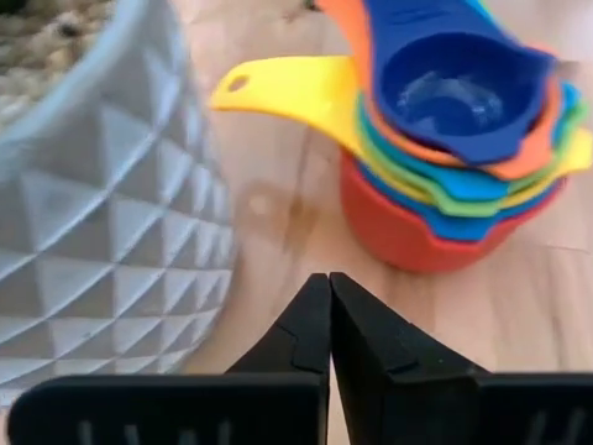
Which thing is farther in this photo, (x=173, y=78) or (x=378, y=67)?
(x=378, y=67)

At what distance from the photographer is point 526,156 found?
0.380ft

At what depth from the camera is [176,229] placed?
104mm

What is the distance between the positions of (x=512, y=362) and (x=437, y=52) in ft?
0.394

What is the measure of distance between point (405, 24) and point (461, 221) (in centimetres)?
7.1

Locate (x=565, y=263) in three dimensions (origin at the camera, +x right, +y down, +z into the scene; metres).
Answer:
(0.118, 0.018, 0.177)

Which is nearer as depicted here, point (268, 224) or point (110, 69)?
point (110, 69)

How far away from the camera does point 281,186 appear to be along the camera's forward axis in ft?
0.663

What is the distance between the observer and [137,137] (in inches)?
3.12

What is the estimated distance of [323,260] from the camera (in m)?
0.181

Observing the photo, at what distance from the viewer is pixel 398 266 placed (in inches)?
6.98

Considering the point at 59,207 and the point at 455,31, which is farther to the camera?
the point at 455,31

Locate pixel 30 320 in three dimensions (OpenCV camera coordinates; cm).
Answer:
(-5.1, 1.9, 7.5)

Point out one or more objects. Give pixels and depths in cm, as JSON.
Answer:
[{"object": "patterned pot", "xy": [42, 235], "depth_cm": 6.5}]

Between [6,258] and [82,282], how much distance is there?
1.7 centimetres

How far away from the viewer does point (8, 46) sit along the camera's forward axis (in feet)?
0.288

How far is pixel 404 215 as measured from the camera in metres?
0.133

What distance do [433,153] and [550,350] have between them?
10.1 cm
